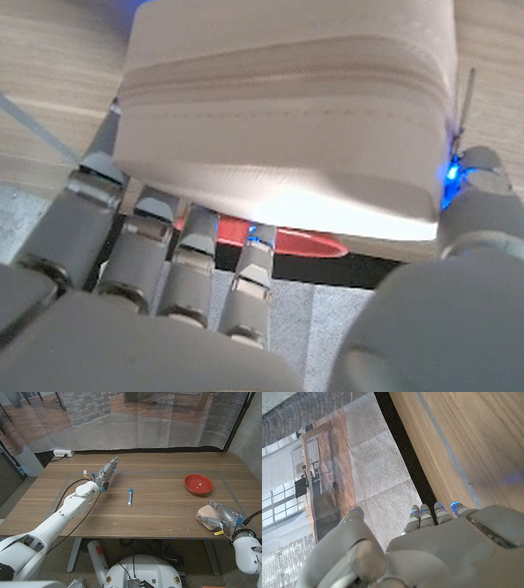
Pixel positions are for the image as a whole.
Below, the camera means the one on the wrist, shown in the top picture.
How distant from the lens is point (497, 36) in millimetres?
143

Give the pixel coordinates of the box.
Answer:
(294, 80)

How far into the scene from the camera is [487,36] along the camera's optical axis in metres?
0.143

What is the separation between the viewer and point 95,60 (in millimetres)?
202

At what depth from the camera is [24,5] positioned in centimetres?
16.7

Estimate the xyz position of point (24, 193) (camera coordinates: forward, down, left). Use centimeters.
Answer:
(70.7, -0.2, 45.1)

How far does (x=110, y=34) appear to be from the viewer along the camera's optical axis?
178 mm

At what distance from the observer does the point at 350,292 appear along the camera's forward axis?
2.353 ft

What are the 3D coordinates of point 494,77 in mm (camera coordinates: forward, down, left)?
(164, -45, -96)

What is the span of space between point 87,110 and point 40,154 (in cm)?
17.7

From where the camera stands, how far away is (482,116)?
0.642ft

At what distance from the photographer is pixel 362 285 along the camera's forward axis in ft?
2.379

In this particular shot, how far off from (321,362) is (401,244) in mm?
266
